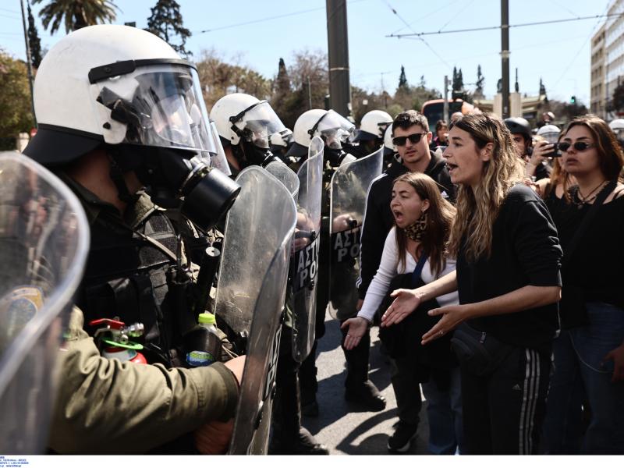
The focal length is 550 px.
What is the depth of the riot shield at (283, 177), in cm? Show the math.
Edges: (266, 165), (297, 196)
Actual size ≈ 19.6 cm
Apparent size = sqrt((297 - 266)^2 + (196 - 165)^2) = 44 px
Depth = focal length * actual size / apparent size = 550 * 19.6 / 44 = 245.0 cm
